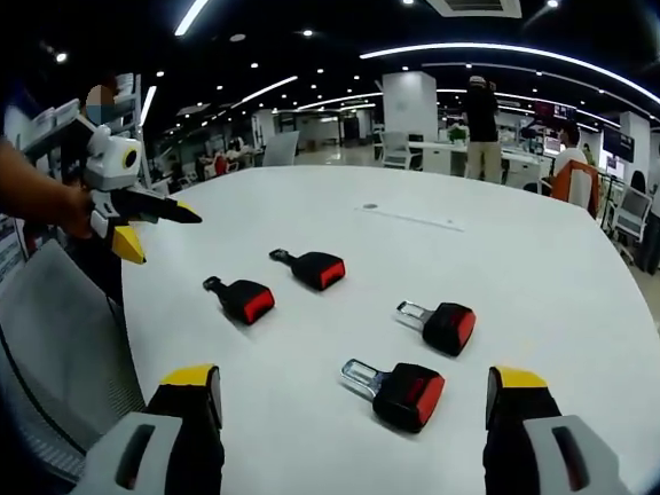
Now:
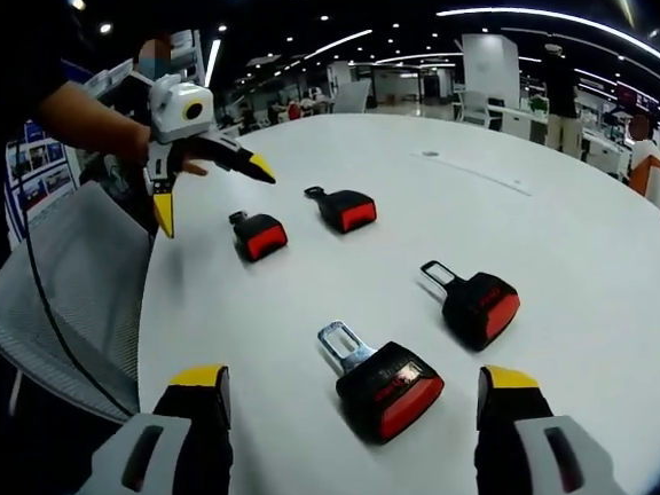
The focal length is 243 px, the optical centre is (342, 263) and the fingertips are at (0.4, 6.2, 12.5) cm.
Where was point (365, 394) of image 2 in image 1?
[397, 400]
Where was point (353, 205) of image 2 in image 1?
[328, 266]
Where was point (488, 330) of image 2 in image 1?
[460, 340]
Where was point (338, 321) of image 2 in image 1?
[352, 359]
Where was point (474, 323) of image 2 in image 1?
[450, 337]
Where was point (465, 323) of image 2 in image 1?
[442, 339]
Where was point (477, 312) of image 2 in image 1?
[449, 329]
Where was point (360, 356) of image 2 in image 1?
[380, 379]
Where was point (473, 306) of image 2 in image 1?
[445, 326]
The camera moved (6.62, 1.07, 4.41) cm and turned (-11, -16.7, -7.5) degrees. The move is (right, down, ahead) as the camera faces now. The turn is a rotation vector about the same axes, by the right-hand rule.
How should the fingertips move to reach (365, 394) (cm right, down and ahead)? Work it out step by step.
Same point in image 1: (397, 400)
Lens distortion: large, but it mostly cancels out here
Without the rotation = (397, 400) rotated by (11, 16.7, 7.5) degrees = (453, 364)
Shift in x = 453 − 365 = 88 px
Pixels from centre = 453 − 342 = 111 px
Depth = (focal length × move right − pixels from centre × move ahead) / shift = (243 × 6.62 − 111 × 4.41) / 88 = (1608.66 − 489.51) / 88 = 1119.15 / 88 = 12.7 cm
Right of the camera ≈ 1.3 cm
Down from the camera ≈ 7.7 cm
Offset = (right, down, depth) − fingertips = (1.3, 7.7, 12.7) − (0.4, 6.2, 12.5) = (0.9, 1.5, 0.2) cm
Between the fingers? maybe
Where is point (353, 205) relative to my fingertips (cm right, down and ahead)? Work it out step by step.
Same point in image 1: (328, 266)
Lens distortion: small
Without the rotation = (328, 266) rotated by (11, 16.7, 7.5) degrees = (403, 221)
Shift in x = 403 − 353 = 50 px
Pixels from centre = 403 − 342 = 61 px
Depth = (focal length × move right − pixels from centre × move ahead) / shift = (243 × 6.62 − 61 × 4.41) / 50 = (1608.66 − 269.01) / 50 = 1339.65 / 50 = 26.8 cm
Right of the camera = (x − centre x) × depth / focal length = (353 − 342) × 26.8 / 243 = 1.2 cm
Down from the camera = (y − centre y) × depth / focal length = (205 − 263) × 26.8 / 243 = -6.4 cm
Offset = (right, down, depth) − fingertips = (1.2, -6.4, 26.8) − (0.4, 6.2, 12.5) = (0.8, -12.6, 14.3) cm
Between the fingers? no
